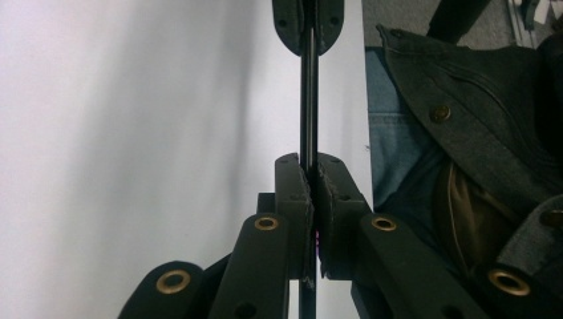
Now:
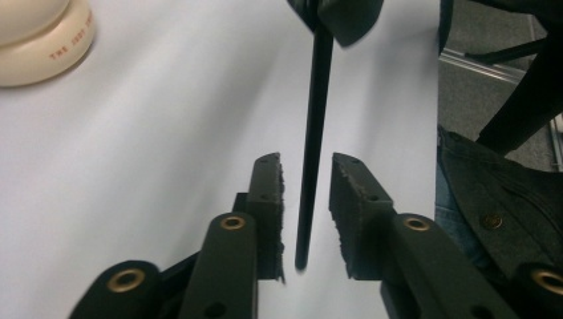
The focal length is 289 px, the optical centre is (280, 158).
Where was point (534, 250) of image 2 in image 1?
[481, 133]
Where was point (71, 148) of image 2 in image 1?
out of view
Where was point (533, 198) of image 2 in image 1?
[479, 80]
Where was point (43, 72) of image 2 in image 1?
out of view
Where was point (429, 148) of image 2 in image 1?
[356, 51]
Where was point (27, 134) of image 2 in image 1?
out of view
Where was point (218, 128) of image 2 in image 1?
[113, 85]
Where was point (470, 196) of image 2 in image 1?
[419, 93]
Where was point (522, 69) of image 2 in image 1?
out of view
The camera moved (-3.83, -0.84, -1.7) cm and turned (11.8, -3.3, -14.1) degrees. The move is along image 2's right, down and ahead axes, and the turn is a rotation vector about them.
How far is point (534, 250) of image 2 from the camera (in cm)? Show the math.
Same point in image 1: (481, 133)
Lens distortion: small
With the camera's turn undone = (481, 133) rotated by (-11.8, 3.3, 14.1) degrees = (504, 248)
Disparity in x = 504 - 534 = -30 px
Pixels from centre = 504 - 280 = 224 px
Depth = (focal length · move right - pixels from centre · move ahead) / disparity = (289 · (-3.83) - 224 · (-1.7)) / (-30) = (-1106.87 - (-380.8)) / (-30) = -726.07 / (-30) = 24.2 cm
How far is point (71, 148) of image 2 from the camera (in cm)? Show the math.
Same point in image 1: out of view, so can't triangulate
Depth ≈ 18.7 cm
